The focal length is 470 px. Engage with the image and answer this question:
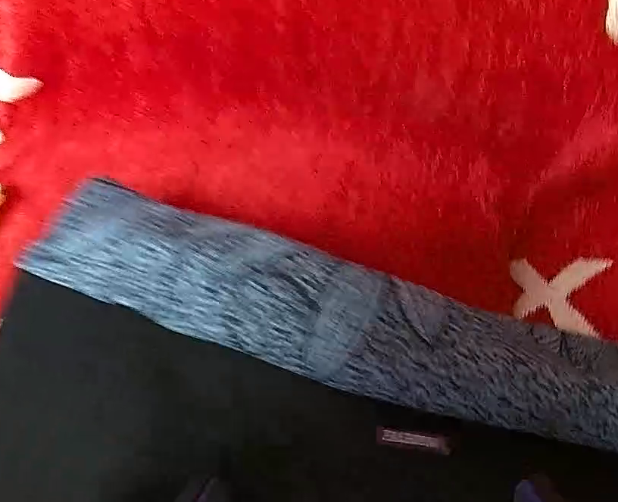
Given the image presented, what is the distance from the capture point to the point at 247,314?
14.2 cm

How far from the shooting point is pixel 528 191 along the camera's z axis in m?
0.20

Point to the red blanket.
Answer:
(365, 67)

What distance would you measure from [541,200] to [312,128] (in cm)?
10.8

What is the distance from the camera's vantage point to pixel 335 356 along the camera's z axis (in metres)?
0.14

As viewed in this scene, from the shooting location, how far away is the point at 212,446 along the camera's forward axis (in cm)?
12.7

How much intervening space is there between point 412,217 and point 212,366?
9.9 cm

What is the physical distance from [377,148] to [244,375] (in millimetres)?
117

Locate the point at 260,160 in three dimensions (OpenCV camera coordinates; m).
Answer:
(-0.021, -0.040, 0.203)

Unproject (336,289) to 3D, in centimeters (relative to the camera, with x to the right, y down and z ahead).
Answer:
(0.8, 1.2, 14.2)

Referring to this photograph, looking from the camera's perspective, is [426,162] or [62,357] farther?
[426,162]

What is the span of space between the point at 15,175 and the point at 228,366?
176 mm

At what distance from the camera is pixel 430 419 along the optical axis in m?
0.13

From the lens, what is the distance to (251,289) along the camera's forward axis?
0.14m

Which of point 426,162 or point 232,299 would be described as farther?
point 426,162

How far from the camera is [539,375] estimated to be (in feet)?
0.40

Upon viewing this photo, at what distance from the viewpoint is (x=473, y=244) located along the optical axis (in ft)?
0.60
